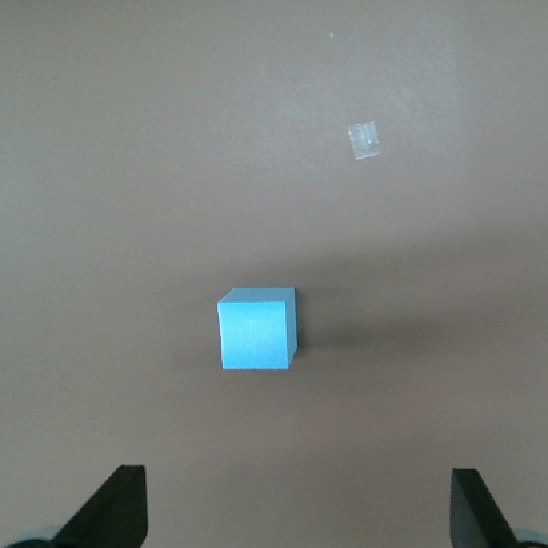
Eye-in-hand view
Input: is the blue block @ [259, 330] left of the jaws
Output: Yes
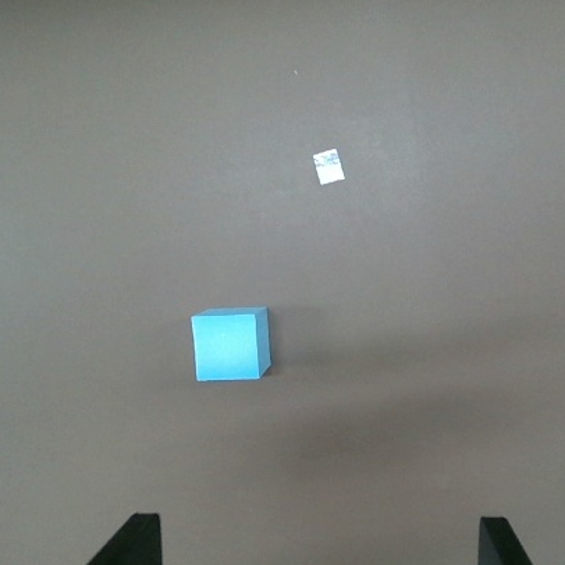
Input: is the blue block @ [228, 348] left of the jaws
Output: Yes
